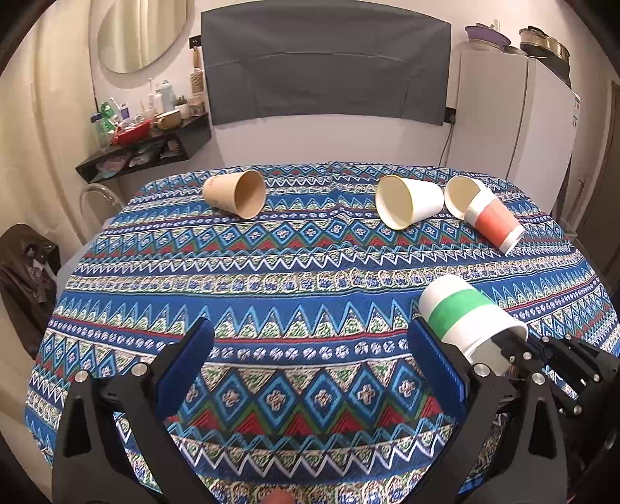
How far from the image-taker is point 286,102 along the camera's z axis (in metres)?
0.912

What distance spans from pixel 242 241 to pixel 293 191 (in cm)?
14.3

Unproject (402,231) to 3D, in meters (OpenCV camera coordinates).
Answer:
(0.131, -0.030, 0.319)

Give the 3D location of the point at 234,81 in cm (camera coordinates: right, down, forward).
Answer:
(-33.1, -75.7, 82.3)

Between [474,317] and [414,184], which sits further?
[414,184]

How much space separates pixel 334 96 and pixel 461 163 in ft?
2.358

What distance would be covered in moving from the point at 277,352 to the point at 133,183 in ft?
4.465

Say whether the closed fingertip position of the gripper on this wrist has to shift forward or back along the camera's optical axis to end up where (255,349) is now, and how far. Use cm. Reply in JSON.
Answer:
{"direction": "forward", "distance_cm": 6.4}

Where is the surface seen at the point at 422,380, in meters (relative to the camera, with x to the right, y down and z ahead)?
(0.097, 0.109, 0.166)

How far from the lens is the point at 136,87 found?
2.333 ft

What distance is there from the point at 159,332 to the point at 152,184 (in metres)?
0.422

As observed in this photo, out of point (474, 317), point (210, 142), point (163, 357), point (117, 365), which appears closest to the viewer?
point (163, 357)

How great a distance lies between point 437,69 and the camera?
77.4 cm

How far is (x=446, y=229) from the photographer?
0.323 m

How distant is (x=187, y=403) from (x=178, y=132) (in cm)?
87.0

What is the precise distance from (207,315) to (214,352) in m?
0.043

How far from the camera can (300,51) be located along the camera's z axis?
0.749 m

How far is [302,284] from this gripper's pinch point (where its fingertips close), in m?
0.120

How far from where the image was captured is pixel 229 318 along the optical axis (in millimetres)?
219

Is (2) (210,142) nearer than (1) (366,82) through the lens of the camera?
No

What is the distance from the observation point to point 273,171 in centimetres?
45.2

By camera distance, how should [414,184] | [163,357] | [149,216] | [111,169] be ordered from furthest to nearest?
[111,169], [149,216], [414,184], [163,357]

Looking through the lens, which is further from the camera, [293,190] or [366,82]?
[366,82]

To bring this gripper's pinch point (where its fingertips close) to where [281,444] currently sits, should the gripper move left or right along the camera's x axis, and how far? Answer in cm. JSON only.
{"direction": "left", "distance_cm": 2.0}

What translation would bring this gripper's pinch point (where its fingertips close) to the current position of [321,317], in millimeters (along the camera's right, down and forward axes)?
(12, 27, 90)

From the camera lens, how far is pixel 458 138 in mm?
968

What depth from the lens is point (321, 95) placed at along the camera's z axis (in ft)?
2.951
